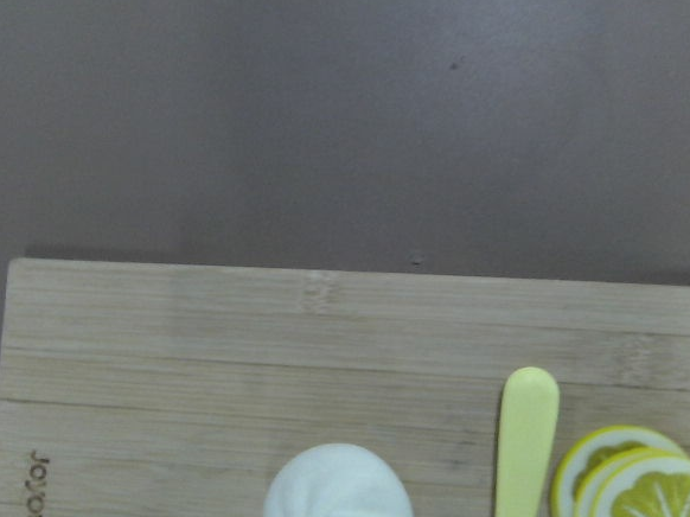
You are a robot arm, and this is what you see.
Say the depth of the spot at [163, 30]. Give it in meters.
0.27 meters
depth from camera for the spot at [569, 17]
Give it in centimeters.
25 centimeters
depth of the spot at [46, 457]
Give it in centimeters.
25 centimeters
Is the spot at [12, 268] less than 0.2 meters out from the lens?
no
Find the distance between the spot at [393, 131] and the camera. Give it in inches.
10 inches
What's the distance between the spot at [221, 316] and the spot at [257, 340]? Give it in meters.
0.02 meters
